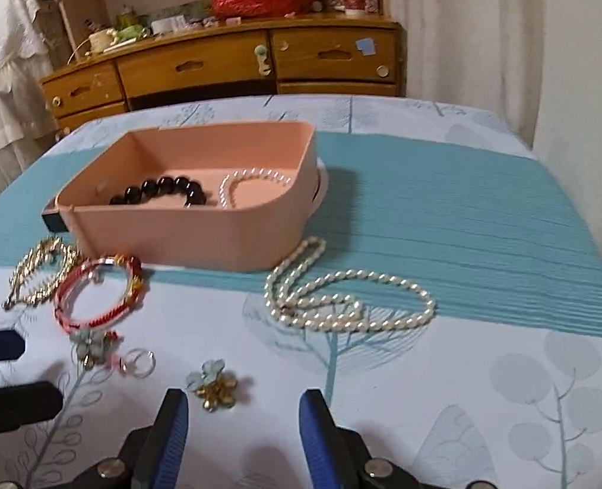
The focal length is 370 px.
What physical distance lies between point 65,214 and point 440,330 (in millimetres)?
240

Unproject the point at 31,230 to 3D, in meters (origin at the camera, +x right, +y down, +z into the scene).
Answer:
(-0.255, -0.024, 0.279)

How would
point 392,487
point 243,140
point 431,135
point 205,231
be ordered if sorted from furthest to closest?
point 431,135, point 243,140, point 205,231, point 392,487

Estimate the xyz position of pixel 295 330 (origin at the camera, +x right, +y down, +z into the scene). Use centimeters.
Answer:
(-0.2, 4.3, 18.0)

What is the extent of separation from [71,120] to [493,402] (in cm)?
139.2

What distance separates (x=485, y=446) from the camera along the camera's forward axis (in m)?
0.126

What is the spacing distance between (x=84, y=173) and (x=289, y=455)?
0.251m

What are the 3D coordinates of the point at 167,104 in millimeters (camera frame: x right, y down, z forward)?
(-401, -456, 1037)

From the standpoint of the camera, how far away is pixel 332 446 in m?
0.083

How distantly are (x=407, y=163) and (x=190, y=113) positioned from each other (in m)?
0.307

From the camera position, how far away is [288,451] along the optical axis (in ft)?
0.429

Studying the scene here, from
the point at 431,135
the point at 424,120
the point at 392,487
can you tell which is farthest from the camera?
the point at 424,120

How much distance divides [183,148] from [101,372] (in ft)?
0.694

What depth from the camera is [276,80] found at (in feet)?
3.161

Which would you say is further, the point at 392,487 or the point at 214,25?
the point at 214,25

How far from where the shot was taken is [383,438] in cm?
13.3

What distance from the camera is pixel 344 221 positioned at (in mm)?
248

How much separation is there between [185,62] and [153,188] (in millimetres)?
847

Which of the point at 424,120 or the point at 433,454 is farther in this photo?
the point at 424,120

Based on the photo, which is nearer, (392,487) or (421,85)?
(392,487)

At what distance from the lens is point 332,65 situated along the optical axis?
915mm

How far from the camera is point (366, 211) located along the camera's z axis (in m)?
0.255

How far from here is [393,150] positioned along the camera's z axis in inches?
13.08
